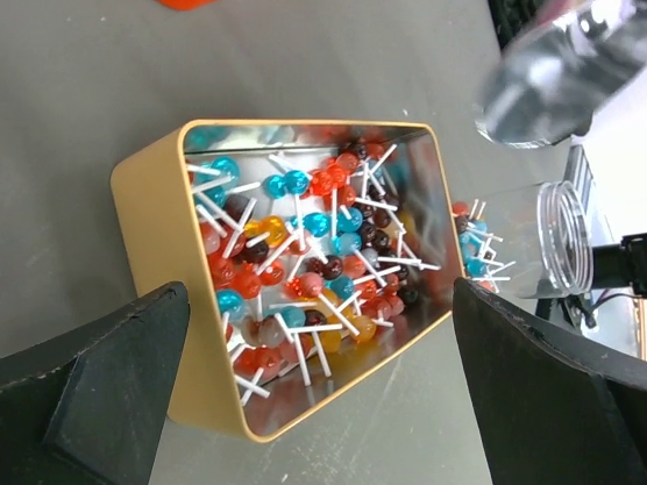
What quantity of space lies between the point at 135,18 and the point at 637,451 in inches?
8.79

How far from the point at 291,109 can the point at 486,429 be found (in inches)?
8.00

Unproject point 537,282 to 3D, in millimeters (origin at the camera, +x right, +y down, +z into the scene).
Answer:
(154, 29, 330)

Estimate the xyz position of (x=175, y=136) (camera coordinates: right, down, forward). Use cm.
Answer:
(-4.9, -3.5, 14.9)

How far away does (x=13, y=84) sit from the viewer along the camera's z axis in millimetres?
156

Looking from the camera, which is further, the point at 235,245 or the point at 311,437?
the point at 311,437

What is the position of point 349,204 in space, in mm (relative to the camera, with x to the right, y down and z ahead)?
(16, -23, 275)

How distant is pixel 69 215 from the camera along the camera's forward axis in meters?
0.165

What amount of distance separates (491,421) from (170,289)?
96 mm

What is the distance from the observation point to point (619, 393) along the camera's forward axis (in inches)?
2.61

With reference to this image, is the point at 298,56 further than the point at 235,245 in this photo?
Yes

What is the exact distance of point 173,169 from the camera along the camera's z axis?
14.8 cm

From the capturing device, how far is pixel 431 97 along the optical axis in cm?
40.8

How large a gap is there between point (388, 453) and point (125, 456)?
0.224 m

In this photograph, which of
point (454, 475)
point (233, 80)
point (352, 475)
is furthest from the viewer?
point (454, 475)

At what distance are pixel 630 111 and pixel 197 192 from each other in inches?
34.27

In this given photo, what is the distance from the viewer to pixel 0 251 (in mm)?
147

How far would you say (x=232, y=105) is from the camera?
23.1cm

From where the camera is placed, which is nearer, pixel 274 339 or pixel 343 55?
pixel 274 339

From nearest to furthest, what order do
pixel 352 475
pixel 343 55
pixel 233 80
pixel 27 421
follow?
pixel 27 421, pixel 233 80, pixel 352 475, pixel 343 55

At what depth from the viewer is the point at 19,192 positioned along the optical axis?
0.504ft

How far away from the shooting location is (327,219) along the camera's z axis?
253mm

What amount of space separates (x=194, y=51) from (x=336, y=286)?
0.143 meters
